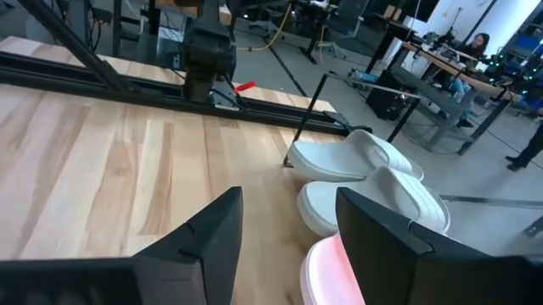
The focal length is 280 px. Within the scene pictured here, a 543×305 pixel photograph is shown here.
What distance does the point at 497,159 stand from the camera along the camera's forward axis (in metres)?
3.34

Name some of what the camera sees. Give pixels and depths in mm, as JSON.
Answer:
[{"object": "grey slides", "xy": [365, 157], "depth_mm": 455}, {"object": "pink slide", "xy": [330, 271], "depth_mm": 272}]

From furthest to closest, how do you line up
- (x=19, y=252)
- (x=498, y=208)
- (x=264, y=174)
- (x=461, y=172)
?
(x=461, y=172) → (x=498, y=208) → (x=264, y=174) → (x=19, y=252)

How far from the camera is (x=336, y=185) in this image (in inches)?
14.93

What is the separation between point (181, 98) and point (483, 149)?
4127mm

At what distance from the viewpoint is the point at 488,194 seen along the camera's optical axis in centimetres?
254.7

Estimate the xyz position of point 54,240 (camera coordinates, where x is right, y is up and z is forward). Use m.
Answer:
(-0.213, -0.089, 0.271)

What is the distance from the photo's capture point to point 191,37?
46.4 centimetres

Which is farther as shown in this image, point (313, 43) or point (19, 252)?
point (313, 43)

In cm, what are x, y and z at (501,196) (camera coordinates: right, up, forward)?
(219.9, -43.7, 258.8)

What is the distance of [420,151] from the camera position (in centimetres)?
286.3

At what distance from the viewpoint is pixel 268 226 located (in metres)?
0.38

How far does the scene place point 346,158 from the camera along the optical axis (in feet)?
1.46

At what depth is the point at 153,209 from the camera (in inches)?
13.29

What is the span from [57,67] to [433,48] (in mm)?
3911

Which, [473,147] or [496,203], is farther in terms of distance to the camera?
[473,147]

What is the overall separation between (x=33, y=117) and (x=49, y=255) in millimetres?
238

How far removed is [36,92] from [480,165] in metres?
3.77
